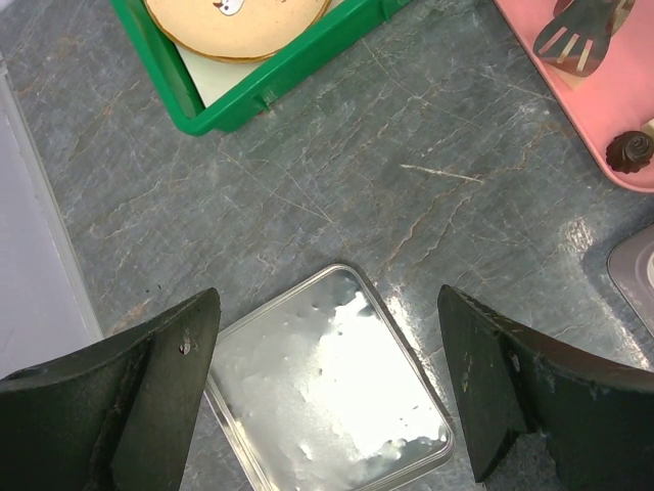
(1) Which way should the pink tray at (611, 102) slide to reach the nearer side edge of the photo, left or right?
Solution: right
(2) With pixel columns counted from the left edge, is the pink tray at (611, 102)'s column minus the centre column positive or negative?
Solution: positive
